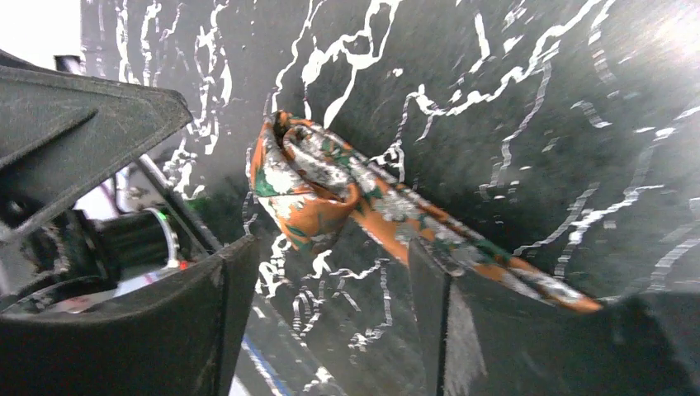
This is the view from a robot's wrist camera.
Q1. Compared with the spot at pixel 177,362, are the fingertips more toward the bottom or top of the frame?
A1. Top.

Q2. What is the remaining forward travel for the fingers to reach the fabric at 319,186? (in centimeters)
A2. About 3.5 centimeters.

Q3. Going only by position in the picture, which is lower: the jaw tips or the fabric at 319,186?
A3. The jaw tips.

